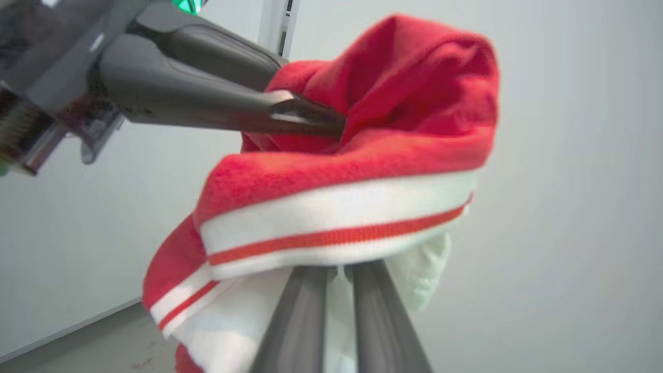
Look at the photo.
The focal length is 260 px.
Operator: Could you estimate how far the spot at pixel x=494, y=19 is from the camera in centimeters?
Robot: 42 centimeters
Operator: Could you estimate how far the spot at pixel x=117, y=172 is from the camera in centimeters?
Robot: 47 centimeters
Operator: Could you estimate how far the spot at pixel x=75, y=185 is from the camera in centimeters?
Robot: 42 centimeters
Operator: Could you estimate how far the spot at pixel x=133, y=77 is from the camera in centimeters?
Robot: 9 centimeters
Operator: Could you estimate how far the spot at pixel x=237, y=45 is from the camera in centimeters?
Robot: 11 centimeters
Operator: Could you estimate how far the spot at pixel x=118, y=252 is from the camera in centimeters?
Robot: 53 centimeters
